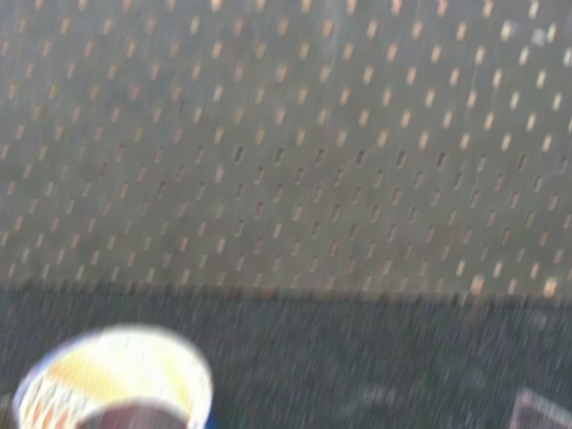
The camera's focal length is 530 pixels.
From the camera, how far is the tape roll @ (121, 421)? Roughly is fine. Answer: Around 0.27 metres
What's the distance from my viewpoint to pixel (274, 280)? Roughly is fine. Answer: Around 0.37 metres
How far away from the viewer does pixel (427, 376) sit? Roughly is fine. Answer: Around 0.31 metres
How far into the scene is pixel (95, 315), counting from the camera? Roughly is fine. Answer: Around 0.35 metres
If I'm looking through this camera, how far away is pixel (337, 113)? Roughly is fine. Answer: Around 0.33 metres
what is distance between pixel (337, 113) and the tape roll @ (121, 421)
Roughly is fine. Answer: Around 0.22 metres
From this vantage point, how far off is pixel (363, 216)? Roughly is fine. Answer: Around 0.35 metres
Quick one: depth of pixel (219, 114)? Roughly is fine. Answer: Around 0.33 metres
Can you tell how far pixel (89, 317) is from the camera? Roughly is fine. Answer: Around 0.35 metres
